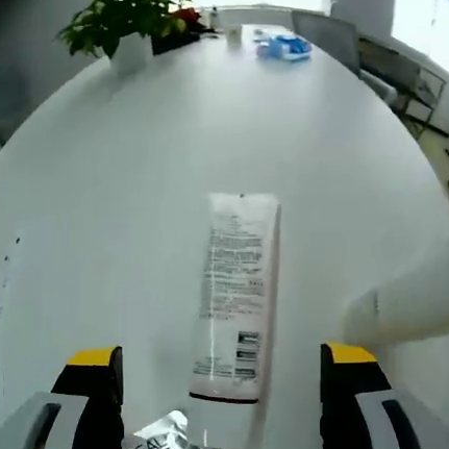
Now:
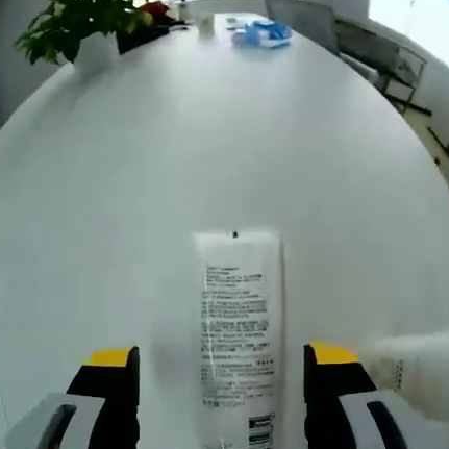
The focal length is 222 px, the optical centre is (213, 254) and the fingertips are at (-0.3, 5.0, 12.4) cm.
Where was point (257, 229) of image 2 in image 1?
[262, 194]
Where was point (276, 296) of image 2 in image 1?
[270, 237]
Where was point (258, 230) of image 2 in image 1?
[262, 194]
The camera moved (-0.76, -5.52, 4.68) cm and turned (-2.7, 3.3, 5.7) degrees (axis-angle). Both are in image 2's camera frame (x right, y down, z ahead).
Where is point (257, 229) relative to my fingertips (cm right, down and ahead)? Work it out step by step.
Match in image 1: (262, 194)
Lens distortion: too large to triangulate
Depth by eye: about 15.8 cm
Right of the camera = (x - centre x) * depth / focal length = (257 - 213) * 15.8 / 222 = 3.1 cm
Down from the camera = (y - centre y) * depth / focal length = (229 - 254) * 15.8 / 222 = -1.8 cm
Offset = (right, down, depth) - fingertips = (3.1, -1.8, 15.8) - (-0.3, 5.0, 12.4) = (3.4, -6.8, 3.4) cm
Between the fingers? no
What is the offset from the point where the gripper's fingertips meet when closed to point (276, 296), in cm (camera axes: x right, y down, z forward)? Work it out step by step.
Match in image 1: (270, 237)
Lens distortion: small
With the camera's turn undone = (270, 237) rotated by (2.7, -3.3, -5.7) degrees = (254, 222)
Shift in y = 222 - 296 = -74 px
Pixels from centre = 222 - 254 = -32 px
Depth = (focal length * move down - pixels from centre * move ahead) / shift = (222 * (-5.52) - (-32) * 4.68) / (-74) = (-1225.44 - (-149.76)) / (-74) = -1075.68 / (-74) = 14.5 cm
Right of the camera: about 4.3 cm
Down from the camera: about 2.9 cm
Offset = (right, down, depth) - fingertips = (4.3, 2.9, 14.5) - (-0.3, 5.0, 12.4) = (4.6, -2.1, 2.1) cm
Between the fingers? no
